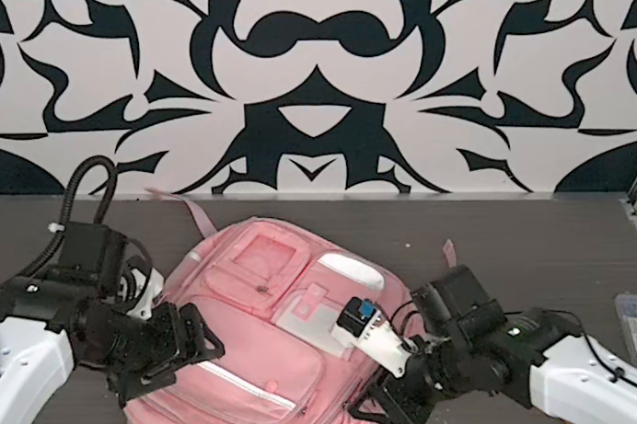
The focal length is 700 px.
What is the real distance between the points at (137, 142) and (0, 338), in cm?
71.6
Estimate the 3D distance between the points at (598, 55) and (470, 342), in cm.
66.2
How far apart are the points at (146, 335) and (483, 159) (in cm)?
75.8
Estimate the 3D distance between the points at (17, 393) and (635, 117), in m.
1.068
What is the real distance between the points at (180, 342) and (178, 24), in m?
0.537
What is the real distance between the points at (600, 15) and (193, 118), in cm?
64.4
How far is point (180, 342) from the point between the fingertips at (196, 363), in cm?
10.1
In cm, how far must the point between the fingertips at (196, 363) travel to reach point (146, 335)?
11.4
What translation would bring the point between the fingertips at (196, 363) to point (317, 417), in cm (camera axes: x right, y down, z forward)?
14.4, 7.1, 3.7
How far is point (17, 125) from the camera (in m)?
1.164
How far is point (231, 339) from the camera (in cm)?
94.7
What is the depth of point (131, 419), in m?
0.880
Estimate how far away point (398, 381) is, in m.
0.741
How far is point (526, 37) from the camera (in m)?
1.057
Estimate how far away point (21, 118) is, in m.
1.164
